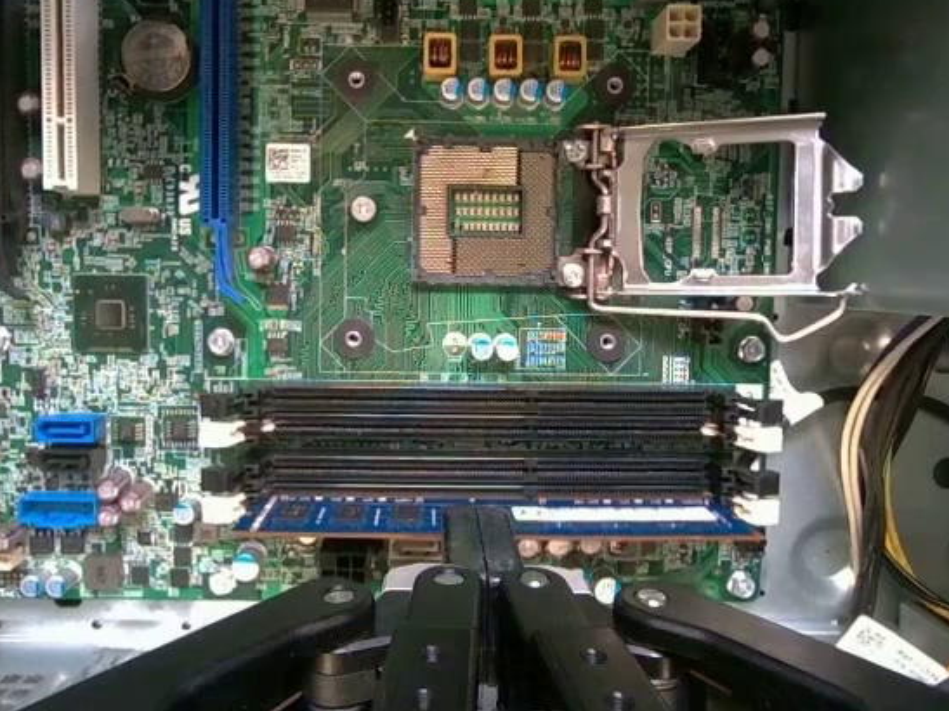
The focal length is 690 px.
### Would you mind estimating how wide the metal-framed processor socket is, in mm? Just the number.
40

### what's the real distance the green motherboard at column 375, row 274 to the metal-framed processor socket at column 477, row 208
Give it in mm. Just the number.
35

